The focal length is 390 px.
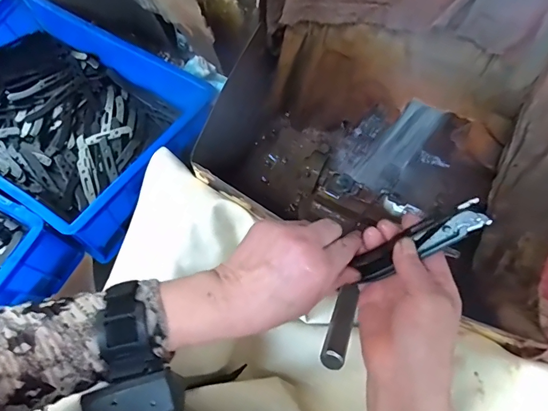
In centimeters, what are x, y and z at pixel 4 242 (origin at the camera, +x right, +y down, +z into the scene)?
(-40.9, 5.6, 57.0)

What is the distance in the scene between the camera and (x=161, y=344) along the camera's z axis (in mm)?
280

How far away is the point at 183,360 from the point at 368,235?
10.14 inches

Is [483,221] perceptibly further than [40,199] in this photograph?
No

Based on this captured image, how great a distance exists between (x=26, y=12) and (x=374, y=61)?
607mm

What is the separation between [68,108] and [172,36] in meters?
0.23

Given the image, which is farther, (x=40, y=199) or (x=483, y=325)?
(x=40, y=199)

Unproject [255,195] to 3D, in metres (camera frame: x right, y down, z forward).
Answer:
(-0.031, -0.017, 0.645)

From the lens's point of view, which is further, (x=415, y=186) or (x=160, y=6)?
(x=415, y=186)

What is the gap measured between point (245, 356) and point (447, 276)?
0.809 ft

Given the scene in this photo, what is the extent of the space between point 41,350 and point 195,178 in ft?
0.84

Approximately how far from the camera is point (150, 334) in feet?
0.90

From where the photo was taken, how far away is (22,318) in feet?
0.86

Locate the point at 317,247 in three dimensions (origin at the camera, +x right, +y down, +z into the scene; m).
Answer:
(0.033, 0.032, 0.305)

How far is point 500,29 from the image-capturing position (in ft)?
1.27

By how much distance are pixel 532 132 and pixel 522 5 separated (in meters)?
0.14

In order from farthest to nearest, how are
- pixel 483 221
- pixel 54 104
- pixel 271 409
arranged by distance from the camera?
pixel 54 104, pixel 271 409, pixel 483 221

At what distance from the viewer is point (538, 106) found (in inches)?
16.62

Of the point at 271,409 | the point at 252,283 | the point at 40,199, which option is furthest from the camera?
the point at 40,199

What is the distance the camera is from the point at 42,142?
63.4 centimetres

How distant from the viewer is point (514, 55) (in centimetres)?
39.8

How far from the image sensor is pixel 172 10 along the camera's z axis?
500 mm

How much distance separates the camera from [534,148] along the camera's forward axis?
46.3 centimetres
